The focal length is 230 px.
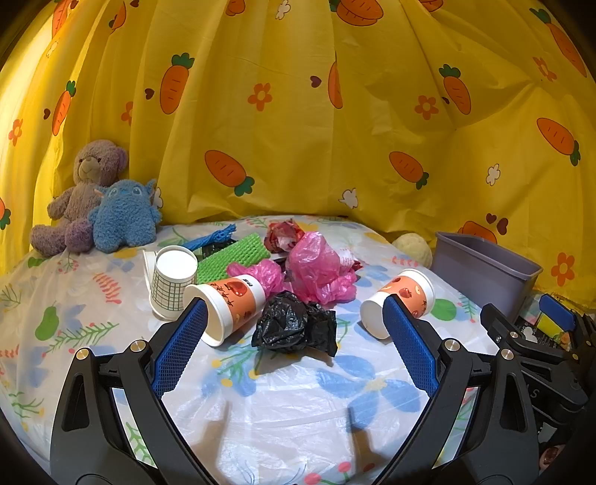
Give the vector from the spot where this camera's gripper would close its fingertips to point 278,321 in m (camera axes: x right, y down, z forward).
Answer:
(-0.015, 0.042, 0.069)

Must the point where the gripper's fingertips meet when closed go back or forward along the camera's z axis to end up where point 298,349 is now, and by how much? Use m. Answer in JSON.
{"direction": "forward", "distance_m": 0.082}

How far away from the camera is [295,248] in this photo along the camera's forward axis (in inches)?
11.22

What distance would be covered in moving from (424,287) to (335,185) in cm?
38.5

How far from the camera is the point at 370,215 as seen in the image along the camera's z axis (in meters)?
0.651

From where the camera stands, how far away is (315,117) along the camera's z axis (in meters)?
0.489

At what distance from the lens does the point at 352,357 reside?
0.707 feet

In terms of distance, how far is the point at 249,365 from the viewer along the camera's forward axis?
196mm

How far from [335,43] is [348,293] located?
2.194 ft

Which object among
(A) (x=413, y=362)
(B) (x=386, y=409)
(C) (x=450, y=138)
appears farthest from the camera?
(C) (x=450, y=138)

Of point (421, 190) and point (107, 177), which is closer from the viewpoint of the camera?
point (107, 177)

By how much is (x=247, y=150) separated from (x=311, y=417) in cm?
60.3

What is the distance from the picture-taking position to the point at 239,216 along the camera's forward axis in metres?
0.636

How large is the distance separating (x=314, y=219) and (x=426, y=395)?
519mm

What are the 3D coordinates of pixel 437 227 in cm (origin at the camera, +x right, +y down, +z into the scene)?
(50.8, -3.5, 69.4)

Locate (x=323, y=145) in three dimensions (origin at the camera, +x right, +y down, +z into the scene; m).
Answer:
(0.069, -0.223, 0.517)

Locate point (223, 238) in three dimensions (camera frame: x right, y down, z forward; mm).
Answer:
(-116, 2, 355)

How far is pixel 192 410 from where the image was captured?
0.137 m

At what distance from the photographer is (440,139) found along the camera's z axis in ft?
1.958

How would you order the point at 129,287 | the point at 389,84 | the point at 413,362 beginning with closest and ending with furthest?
the point at 413,362
the point at 129,287
the point at 389,84

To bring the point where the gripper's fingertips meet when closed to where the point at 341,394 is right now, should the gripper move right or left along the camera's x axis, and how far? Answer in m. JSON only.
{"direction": "right", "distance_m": 0.043}

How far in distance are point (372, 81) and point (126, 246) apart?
0.816 meters

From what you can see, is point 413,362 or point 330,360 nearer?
point 413,362

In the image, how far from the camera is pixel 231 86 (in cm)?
50.5

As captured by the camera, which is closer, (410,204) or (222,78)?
(222,78)

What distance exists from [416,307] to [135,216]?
0.564 metres

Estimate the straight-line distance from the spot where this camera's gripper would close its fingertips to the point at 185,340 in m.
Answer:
0.067
